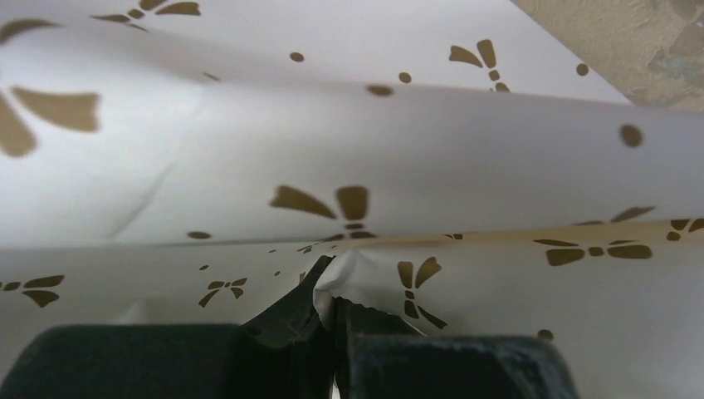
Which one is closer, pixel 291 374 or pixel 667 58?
pixel 291 374

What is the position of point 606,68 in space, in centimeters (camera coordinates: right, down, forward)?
(11.2, -6.0, 15.9)

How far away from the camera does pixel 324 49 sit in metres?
0.15

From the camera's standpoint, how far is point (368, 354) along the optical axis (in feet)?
0.10

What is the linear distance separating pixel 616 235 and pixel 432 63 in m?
0.10

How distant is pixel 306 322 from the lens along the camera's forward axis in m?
0.08

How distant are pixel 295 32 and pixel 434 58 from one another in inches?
2.42

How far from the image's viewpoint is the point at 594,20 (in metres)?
0.15

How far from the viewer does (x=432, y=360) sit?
3.1cm

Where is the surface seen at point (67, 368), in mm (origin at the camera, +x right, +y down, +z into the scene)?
(-25, 14, 31)

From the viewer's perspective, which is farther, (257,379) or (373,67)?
(373,67)

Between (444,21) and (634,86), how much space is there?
91mm

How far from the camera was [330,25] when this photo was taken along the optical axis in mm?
155

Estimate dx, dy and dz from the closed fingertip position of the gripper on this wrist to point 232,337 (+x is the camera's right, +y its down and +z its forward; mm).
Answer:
(-4, -11, -115)

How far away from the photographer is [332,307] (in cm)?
9.1

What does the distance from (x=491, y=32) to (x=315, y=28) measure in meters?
0.08

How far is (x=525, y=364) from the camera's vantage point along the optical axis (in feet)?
0.10

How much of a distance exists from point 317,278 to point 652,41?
175 mm

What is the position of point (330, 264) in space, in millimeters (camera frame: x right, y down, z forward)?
(-10, 22, 129)

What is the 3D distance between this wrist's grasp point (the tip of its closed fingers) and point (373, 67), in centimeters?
8.4

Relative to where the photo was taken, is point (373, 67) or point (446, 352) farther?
point (373, 67)

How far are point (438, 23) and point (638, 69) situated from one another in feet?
0.30

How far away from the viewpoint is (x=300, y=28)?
0.15 m
